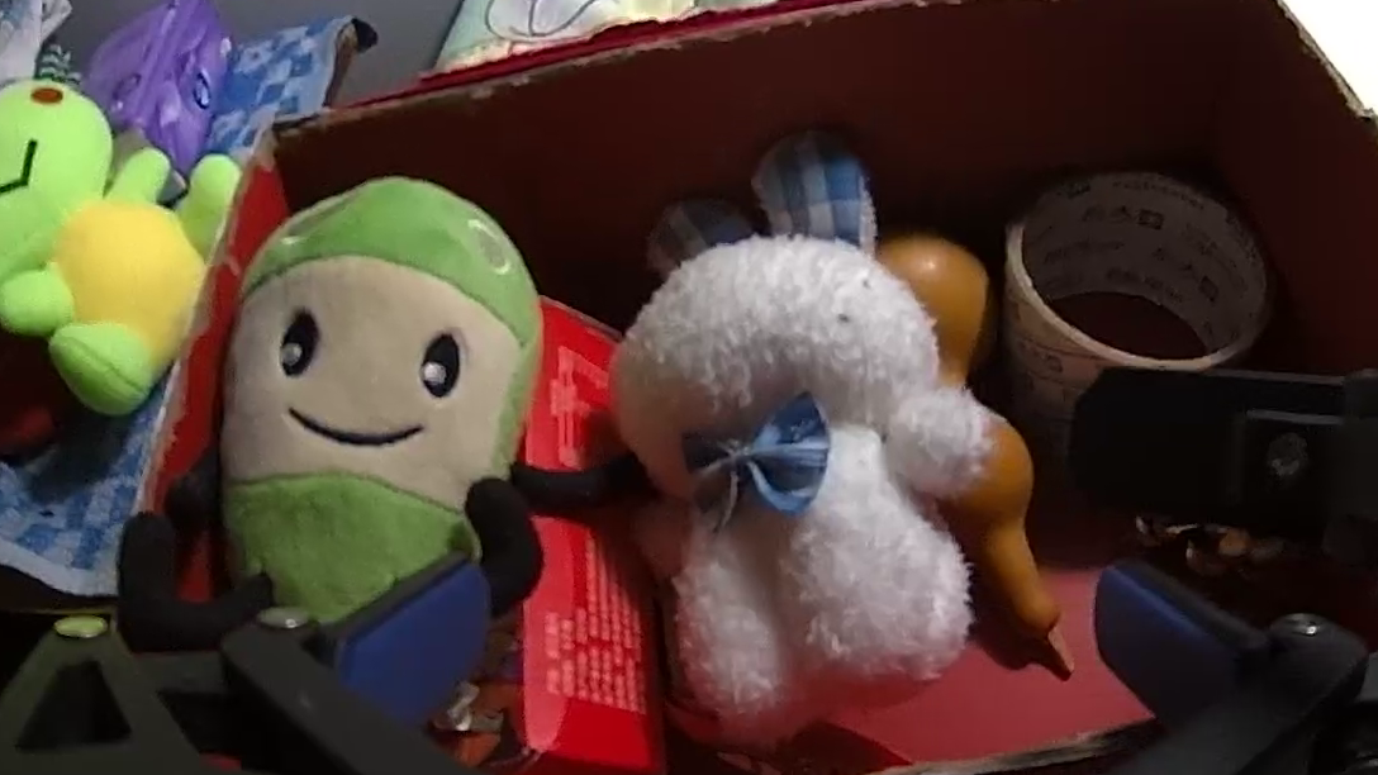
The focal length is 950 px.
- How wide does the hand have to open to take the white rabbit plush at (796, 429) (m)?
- Roughly 0.077 meters.
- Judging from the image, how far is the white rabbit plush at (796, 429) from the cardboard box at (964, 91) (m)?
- Roughly 0.114 meters.
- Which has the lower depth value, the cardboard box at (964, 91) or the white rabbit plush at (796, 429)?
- The white rabbit plush.
